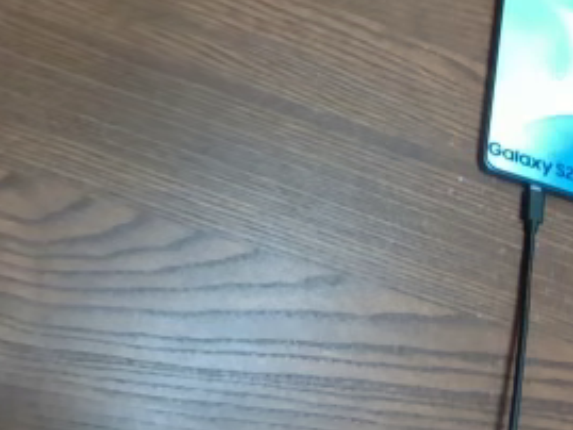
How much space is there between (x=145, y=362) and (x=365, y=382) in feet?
0.375

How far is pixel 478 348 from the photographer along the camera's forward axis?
394 mm

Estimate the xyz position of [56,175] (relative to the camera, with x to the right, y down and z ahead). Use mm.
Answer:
(-120, -21, 354)

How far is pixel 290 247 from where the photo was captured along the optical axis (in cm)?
37.9

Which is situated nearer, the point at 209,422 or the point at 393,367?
the point at 209,422

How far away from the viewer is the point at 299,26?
41.8 centimetres

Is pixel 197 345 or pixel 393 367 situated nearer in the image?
pixel 197 345

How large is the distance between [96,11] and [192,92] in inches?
2.86

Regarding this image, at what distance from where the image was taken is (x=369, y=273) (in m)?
0.388

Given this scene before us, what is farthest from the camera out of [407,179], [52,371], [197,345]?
[407,179]

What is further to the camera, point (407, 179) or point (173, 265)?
point (407, 179)

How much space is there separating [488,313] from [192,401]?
6.82 inches

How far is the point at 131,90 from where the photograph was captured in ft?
1.237

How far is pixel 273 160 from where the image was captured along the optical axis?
0.390 meters

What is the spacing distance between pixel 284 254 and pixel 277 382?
0.066 meters

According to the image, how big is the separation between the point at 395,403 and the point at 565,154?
18.9 cm

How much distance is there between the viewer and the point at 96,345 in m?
0.338

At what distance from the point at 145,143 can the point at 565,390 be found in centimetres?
27.0

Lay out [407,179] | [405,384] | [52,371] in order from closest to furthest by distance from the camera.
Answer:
[52,371] → [405,384] → [407,179]

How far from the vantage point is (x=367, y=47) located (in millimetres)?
427

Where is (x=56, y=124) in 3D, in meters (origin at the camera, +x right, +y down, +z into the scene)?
(-0.123, -0.048, 0.360)

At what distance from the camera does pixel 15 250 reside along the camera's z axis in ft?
1.112

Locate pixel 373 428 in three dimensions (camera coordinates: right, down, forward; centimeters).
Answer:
(4.4, 10.9, 36.6)
